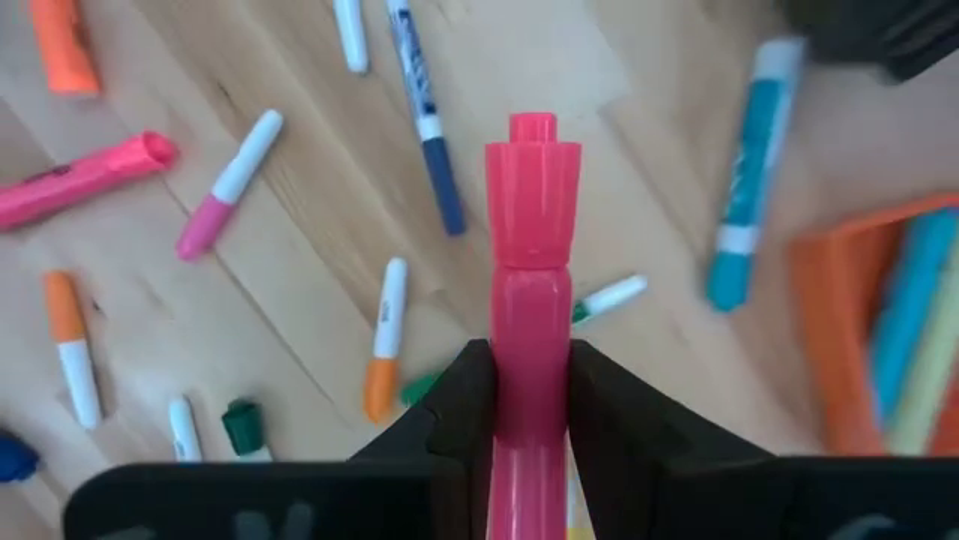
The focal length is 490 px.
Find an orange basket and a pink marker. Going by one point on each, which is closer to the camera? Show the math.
Orange basket: pixel (884, 330), depth ≈ 22.5 cm
Pink marker: pixel (532, 225), depth ≈ 9.2 cm
Comparison: 9.2 < 22.5
Closer to the camera: pink marker
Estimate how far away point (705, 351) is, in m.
0.248
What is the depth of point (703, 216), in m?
0.236
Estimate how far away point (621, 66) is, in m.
0.227
